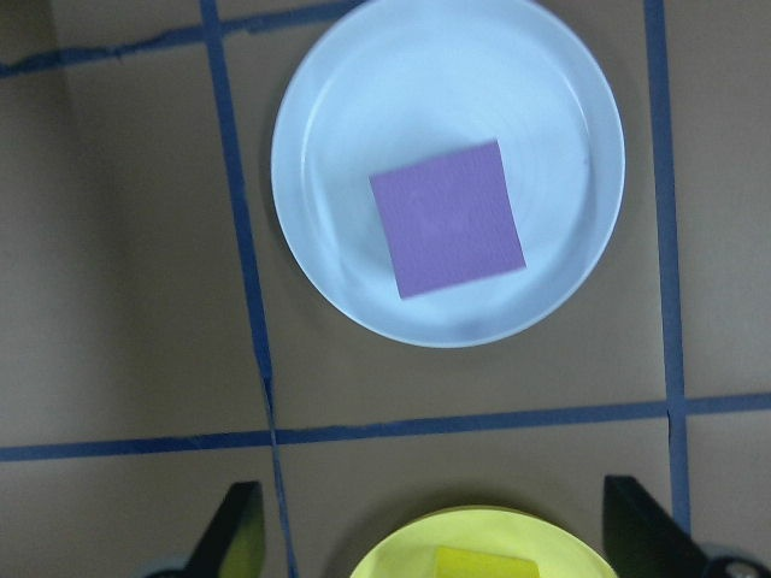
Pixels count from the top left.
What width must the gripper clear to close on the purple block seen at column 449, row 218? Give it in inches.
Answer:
2.8 in.
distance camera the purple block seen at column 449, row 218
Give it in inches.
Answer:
12.4 in.
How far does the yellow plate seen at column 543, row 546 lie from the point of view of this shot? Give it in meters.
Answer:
0.341 m.
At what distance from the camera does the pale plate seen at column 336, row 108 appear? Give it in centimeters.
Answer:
31.6 cm.
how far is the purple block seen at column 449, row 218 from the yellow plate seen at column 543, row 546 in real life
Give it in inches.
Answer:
8.2 in.
